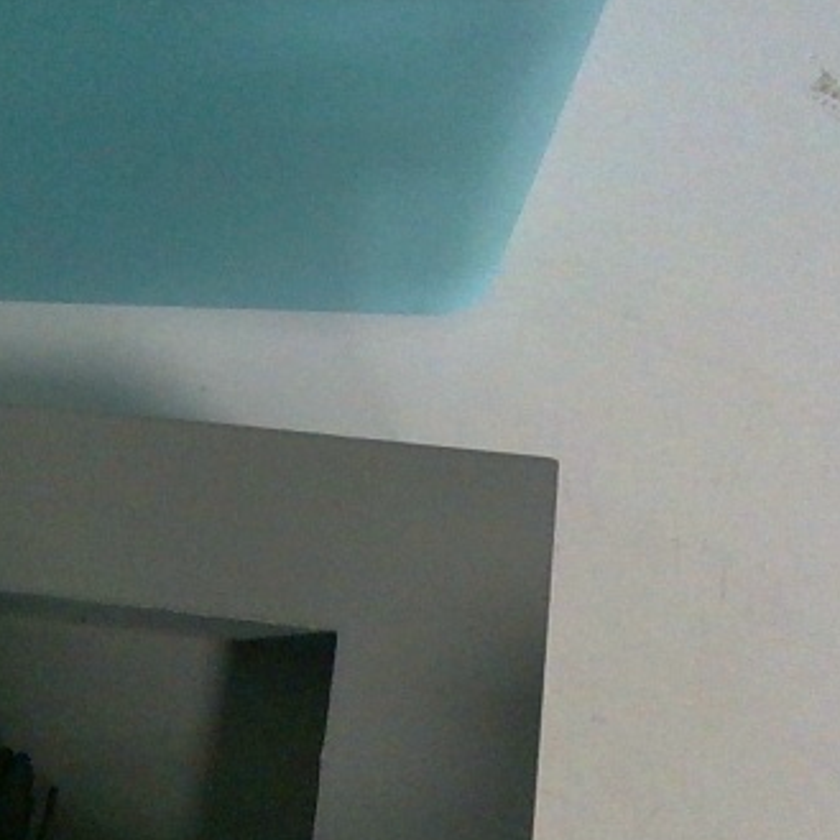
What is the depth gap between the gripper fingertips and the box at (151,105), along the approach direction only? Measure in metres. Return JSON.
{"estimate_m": 0.068}
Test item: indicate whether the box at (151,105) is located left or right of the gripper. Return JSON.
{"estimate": "left"}
